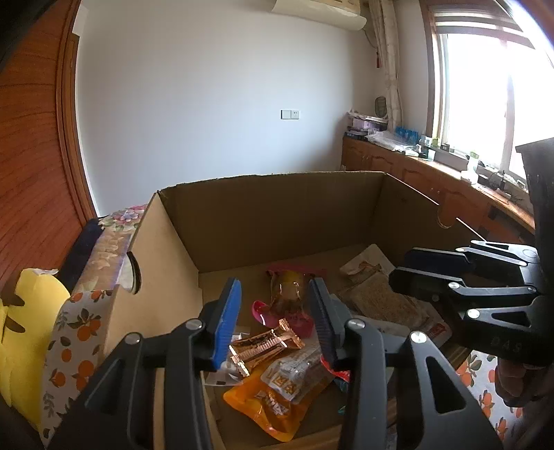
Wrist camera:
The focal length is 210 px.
farther of the orange packet located at (273, 397) and the open cardboard box located at (277, 214): The open cardboard box.
farther one between the spot at (254, 51) and the brown striped packet located at (266, 346): The spot at (254, 51).
lens-to-spot at (303, 404) distance: 12.4 cm.
the spot at (221, 79) depth (from camera): 137.7 cm.
range the open cardboard box located at (277, 214) to the orange packet located at (273, 397): 20.1 cm.
